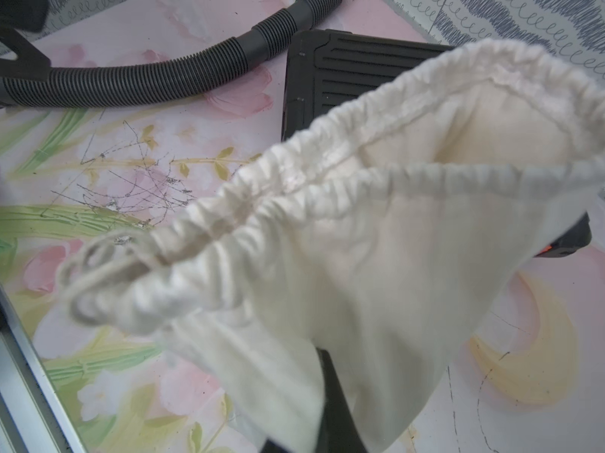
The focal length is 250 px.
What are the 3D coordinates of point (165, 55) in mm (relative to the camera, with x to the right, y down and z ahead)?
(-217, -255, 405)

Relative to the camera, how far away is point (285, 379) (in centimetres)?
7.4

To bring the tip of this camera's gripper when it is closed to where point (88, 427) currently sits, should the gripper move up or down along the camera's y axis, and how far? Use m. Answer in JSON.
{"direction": "down", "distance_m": 0.144}

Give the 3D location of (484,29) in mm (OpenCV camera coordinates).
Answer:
(303, -307, 407)

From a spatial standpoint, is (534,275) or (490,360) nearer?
(490,360)

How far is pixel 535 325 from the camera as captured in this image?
1.074 feet

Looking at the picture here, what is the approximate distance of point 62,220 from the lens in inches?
12.83

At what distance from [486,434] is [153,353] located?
0.39 m

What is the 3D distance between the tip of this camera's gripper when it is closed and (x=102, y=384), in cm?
30.6

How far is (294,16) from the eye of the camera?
1.283 ft

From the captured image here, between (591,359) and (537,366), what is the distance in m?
0.08

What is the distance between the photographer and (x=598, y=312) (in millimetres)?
338

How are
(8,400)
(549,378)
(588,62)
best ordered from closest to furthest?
(8,400)
(549,378)
(588,62)

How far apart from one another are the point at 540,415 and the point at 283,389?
0.41 meters

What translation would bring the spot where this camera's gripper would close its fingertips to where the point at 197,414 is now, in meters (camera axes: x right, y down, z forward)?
(-0.115, 0.139, 0.183)

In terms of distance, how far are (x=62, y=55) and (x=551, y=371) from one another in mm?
802

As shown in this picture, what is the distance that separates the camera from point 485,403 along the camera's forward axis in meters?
0.30

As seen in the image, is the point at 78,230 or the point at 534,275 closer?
the point at 78,230

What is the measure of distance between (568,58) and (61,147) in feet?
2.37

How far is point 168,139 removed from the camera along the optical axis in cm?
36.5

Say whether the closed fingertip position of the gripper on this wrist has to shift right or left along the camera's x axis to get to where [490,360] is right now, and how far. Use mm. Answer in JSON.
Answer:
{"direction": "right", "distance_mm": 231}

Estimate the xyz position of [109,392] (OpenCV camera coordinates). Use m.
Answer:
(-0.206, 0.165, 0.280)

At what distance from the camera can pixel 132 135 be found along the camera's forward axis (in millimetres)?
363

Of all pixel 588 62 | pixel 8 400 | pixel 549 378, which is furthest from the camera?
pixel 588 62

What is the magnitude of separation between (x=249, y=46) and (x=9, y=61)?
27.8 centimetres

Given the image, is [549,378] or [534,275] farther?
[534,275]

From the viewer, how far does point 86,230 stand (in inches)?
12.78
